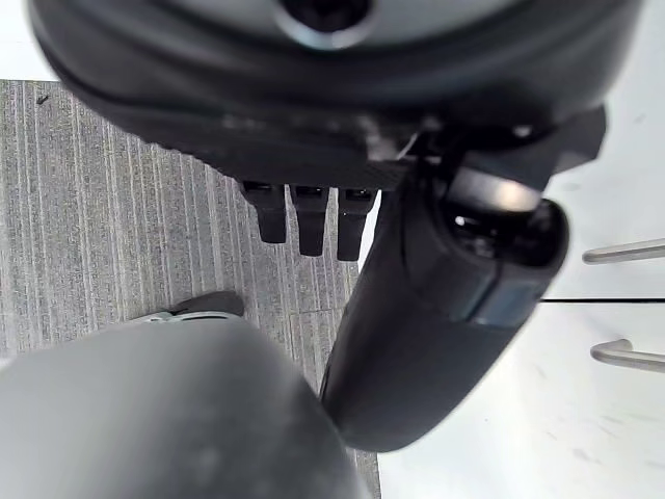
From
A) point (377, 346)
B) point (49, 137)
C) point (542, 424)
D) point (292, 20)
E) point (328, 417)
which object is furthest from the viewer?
point (49, 137)

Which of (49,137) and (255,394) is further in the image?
(49,137)

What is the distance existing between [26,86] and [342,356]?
0.725 meters

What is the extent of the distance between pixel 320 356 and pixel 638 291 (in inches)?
19.53

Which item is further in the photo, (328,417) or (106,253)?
(106,253)

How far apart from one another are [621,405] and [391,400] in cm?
21.8

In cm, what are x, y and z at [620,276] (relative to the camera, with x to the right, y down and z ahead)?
(16.0, 0.9, 18.3)

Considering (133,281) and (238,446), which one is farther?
(133,281)

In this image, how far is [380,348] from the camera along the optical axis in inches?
2.38

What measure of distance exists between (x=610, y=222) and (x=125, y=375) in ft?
0.787

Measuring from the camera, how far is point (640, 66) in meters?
0.159

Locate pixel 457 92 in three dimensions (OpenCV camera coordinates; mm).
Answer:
(15, -23, 44)

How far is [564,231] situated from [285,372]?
8.3 centimetres

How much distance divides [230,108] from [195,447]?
0.068 meters

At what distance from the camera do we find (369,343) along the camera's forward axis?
0.062 meters

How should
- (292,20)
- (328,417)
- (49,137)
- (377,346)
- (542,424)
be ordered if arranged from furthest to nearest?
(49,137) → (542,424) → (328,417) → (377,346) → (292,20)

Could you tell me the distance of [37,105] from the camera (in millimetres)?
496

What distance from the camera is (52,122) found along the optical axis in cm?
50.0

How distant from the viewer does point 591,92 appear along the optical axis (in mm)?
49

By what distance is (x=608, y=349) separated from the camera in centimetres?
19.5

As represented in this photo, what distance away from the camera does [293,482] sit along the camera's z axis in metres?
0.068

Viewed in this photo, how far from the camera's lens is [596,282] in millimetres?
199

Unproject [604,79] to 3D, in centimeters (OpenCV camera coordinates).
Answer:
(4.4, -3.0, 5.3)
